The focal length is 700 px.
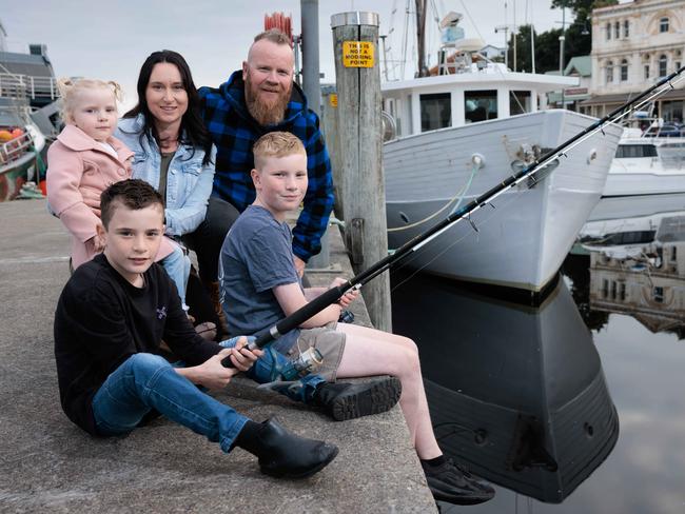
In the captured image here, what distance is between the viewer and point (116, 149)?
11.2ft

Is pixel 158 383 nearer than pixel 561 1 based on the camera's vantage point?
Yes

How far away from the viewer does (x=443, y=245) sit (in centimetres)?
1040

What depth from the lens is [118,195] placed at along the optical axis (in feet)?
8.48

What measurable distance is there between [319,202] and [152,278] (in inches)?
65.3

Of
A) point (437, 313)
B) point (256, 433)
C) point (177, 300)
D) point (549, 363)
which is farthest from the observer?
point (437, 313)

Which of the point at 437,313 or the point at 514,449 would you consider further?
the point at 437,313

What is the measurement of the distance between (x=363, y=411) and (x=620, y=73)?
6191 cm

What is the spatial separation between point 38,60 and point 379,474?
117ft

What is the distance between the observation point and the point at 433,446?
3.04 meters

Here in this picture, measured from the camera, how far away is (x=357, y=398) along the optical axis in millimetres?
2840

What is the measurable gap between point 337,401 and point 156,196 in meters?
1.07

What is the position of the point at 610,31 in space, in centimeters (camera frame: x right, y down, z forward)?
(2250, -1896, 5878)

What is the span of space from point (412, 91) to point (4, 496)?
9.53 meters

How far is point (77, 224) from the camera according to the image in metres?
3.21

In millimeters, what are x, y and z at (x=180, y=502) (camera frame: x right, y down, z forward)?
(-506, 770, 2193)

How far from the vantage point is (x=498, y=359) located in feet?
24.4

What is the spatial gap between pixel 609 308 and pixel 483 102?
11.9 ft

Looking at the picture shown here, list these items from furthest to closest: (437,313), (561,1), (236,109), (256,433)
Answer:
(561,1) → (437,313) → (236,109) → (256,433)

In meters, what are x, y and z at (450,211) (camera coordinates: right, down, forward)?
(1.46, -0.62, 9.49)

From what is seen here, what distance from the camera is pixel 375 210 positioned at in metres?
5.46

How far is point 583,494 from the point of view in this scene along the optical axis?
4711mm

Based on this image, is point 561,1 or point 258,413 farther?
point 561,1
